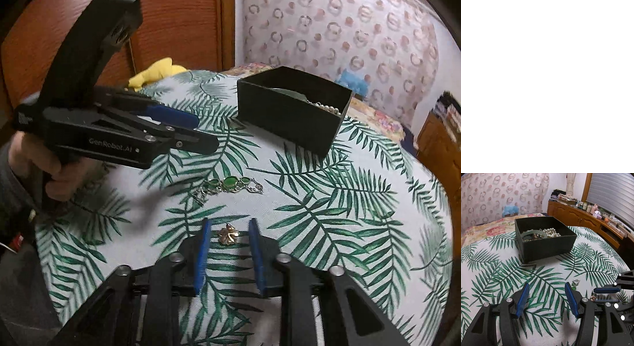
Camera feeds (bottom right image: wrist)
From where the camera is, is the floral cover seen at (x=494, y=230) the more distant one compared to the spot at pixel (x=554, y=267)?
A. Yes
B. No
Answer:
A
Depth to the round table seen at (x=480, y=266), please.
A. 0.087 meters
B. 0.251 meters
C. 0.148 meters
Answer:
C
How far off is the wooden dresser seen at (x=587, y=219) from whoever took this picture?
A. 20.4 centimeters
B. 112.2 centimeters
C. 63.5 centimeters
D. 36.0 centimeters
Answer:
B
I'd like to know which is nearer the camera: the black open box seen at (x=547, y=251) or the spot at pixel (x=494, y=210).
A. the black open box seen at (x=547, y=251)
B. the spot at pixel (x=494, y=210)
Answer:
A
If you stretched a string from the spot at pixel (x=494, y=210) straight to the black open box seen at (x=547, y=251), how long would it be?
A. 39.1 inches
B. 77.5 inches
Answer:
B
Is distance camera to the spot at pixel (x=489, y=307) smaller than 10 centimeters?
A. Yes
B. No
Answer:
A
